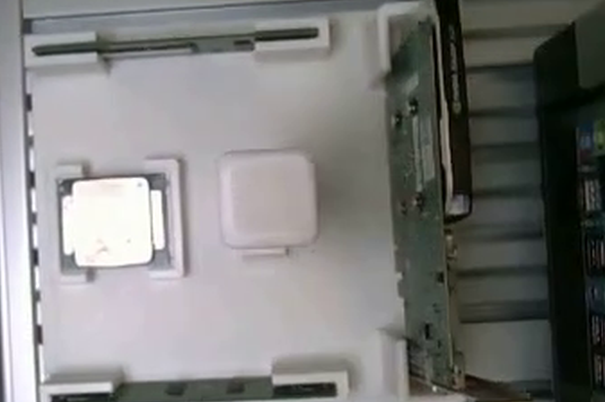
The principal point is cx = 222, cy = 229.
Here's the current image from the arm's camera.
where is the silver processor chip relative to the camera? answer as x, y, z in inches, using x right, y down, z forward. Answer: -2.1, -0.1, 13.5
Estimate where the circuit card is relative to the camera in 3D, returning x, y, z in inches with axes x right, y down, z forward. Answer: 3.2, -0.9, 10.9
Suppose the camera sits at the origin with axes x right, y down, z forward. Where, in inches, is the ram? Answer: -0.8, 3.1, 13.3
